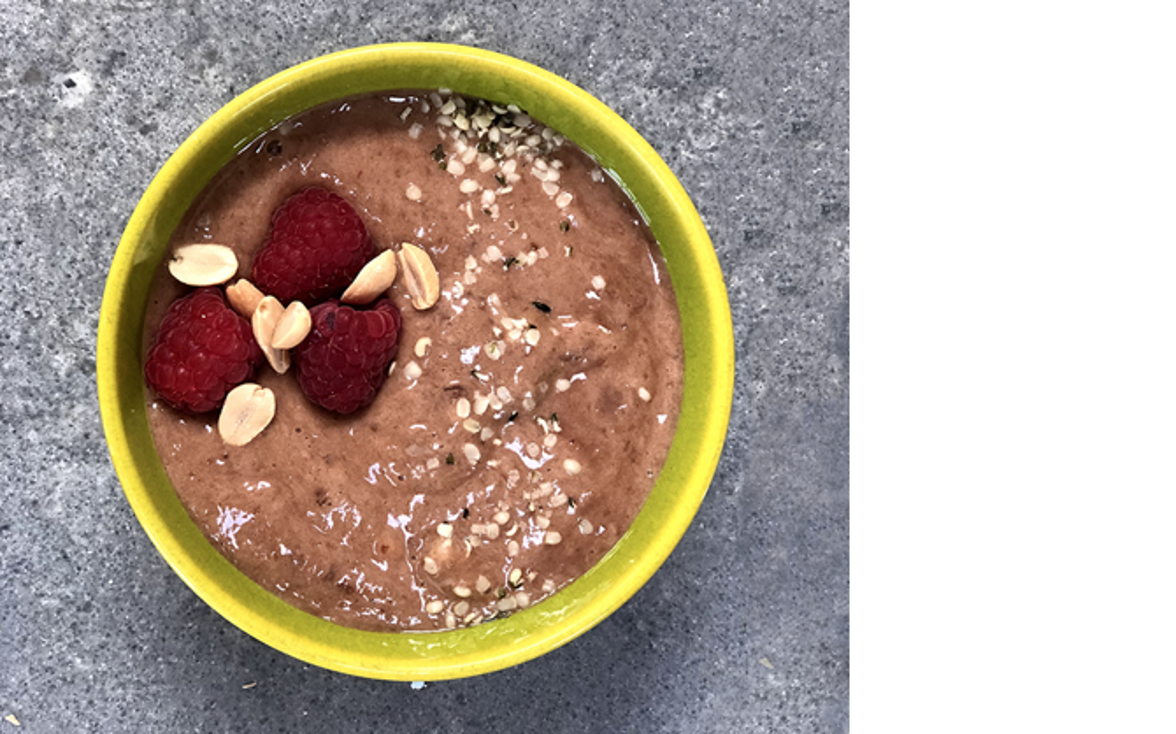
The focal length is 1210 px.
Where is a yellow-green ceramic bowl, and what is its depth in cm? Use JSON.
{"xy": [683, 450], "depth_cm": 25.6}
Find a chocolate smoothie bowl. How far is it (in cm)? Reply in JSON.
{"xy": [415, 360], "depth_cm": 24.8}
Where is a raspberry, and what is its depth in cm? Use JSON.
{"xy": [200, 353], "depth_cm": 23.8}
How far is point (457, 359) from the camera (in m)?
0.248
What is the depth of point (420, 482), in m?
0.249
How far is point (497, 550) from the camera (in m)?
0.253
